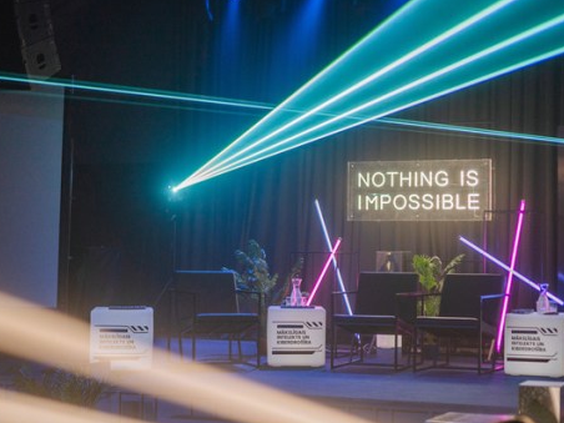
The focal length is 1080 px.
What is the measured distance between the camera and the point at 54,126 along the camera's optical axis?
10727 millimetres

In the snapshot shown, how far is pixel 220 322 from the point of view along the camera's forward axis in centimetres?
881

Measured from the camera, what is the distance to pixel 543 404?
18.4 ft

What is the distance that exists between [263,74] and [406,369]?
4.64m

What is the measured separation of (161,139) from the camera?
12.0 meters

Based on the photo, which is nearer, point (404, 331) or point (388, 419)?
point (388, 419)

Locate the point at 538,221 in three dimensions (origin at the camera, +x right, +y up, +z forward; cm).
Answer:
(254, -10, 1053)

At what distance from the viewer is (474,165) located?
35.5 feet

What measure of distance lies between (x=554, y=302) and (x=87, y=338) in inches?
163

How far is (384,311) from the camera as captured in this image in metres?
9.17

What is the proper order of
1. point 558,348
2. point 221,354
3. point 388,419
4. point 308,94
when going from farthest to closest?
point 308,94 → point 221,354 → point 558,348 → point 388,419

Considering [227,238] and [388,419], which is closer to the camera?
[388,419]

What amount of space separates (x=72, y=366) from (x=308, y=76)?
5332 millimetres

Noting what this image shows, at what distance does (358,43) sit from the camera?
11.3 meters

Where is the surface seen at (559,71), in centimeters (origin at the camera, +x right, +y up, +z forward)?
(275, 138, 1043)

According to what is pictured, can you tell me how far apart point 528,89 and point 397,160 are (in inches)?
62.6

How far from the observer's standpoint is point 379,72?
36.8ft

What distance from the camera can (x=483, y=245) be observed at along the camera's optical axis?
423 inches

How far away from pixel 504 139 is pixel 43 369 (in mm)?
5554

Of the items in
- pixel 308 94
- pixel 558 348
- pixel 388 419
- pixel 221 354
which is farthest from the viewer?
pixel 308 94

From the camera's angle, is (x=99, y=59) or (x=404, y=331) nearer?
(x=404, y=331)

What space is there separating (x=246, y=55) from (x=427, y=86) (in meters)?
2.25

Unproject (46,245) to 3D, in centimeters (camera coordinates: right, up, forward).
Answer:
(-223, -31, 1057)
